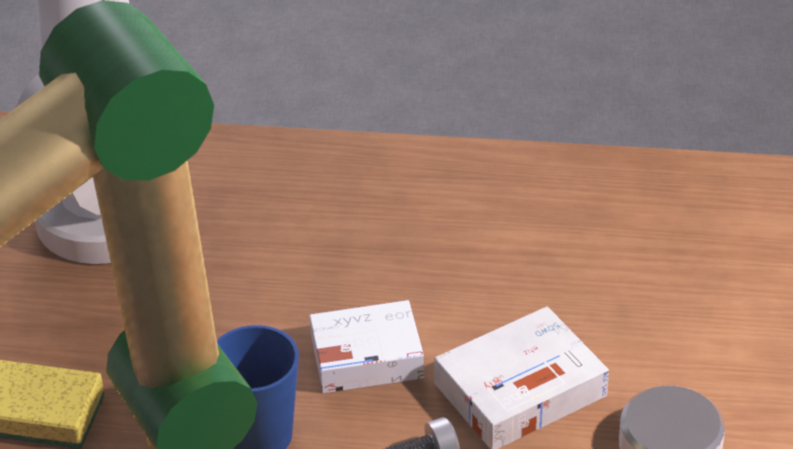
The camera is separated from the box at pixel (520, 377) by 150 centimetres.
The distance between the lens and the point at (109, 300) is 163 centimetres.
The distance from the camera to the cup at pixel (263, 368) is 149 centimetres.
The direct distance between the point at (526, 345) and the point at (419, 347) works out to 9 centimetres.
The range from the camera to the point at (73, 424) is 148 centimetres.
